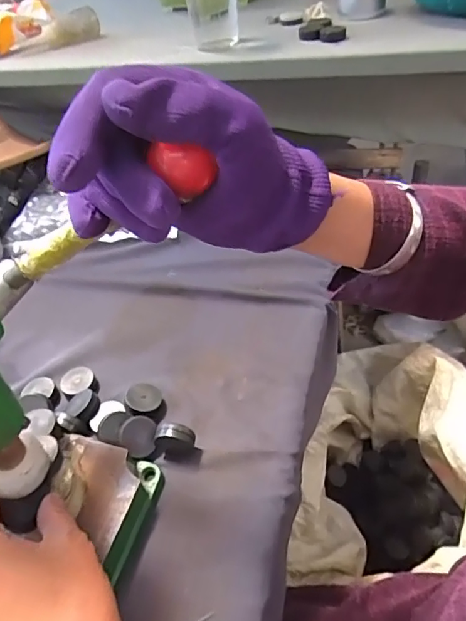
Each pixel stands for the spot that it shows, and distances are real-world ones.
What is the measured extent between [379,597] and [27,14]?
1.030 m

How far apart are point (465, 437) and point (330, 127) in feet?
1.592

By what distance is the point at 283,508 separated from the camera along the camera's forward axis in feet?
1.286

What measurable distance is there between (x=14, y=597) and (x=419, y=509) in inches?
24.63

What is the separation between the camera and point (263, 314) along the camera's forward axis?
1.716 feet

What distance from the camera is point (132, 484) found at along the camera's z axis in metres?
0.379

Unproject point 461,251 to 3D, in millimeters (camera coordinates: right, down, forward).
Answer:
(138, -36, 296)

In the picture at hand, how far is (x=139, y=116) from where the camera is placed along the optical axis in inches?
7.04

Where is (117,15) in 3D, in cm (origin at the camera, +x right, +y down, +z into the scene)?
(-34.4, -87.8, 136.6)

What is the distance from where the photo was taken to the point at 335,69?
566 millimetres

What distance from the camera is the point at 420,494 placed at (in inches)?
29.56

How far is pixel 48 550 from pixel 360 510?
0.561m

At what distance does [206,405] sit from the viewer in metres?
0.458

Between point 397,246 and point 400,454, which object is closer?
point 397,246

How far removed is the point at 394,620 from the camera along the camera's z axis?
40.1 centimetres

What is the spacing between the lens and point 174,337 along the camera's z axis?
0.508 m

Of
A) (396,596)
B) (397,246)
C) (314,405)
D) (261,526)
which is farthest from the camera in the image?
(314,405)

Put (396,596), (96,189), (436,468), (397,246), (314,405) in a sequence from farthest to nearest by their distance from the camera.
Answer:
(436,468), (314,405), (396,596), (397,246), (96,189)

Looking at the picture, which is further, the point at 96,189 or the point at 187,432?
the point at 187,432

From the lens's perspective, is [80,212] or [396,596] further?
[396,596]

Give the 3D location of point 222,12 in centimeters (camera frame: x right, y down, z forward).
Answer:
(-1.5, -42.2, 65.4)

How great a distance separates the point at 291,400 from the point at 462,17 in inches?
20.50

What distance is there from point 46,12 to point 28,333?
67.5 centimetres
